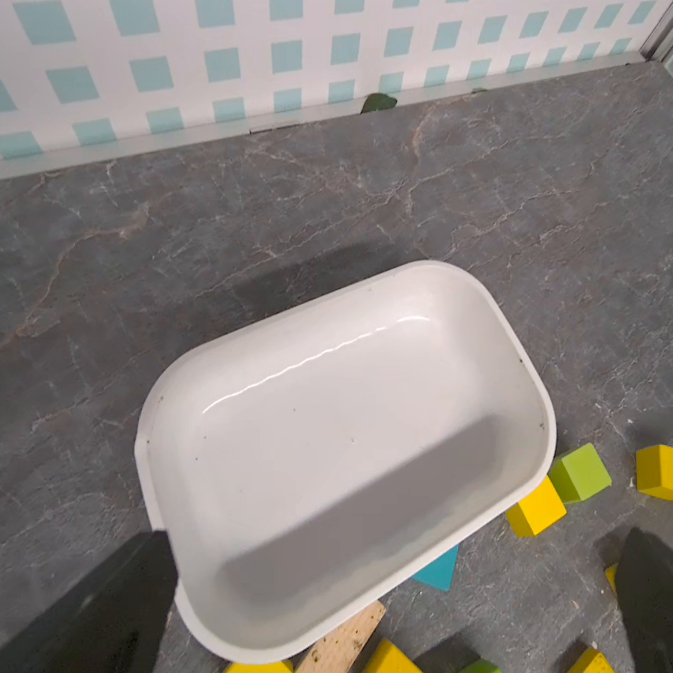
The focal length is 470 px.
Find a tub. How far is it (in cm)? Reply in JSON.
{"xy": [331, 411], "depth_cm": 34.5}
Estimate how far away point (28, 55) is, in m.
0.349
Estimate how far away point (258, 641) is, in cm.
24.5
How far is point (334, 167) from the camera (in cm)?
44.6
